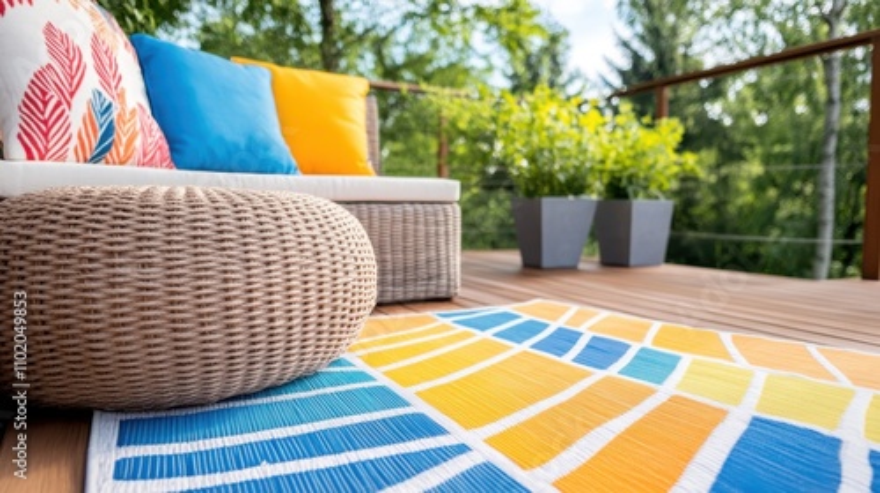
Query: Is the blue throw pillow @ column 213, row 110 in front of the potted green plant @ column 546, row 175, as seen from the camera?
(1) No (2) Yes
Result: (2) Yes
Query: Give me the depth of the yellow throw pillow @ column 321, row 118.
(1) 4.04 metres (2) 2.34 metres (3) 6.96 metres (4) 11.99 metres
Result: (2) 2.34 metres
Query: camera distance: the point at column 458, row 73 less than the gray square planter @ column 553, row 229?
(1) No (2) Yes
Result: (1) No
Query: Estimate the camera's range to the point at column 102, row 131.
(1) 1.07 metres (2) 1.69 metres
Result: (2) 1.69 metres
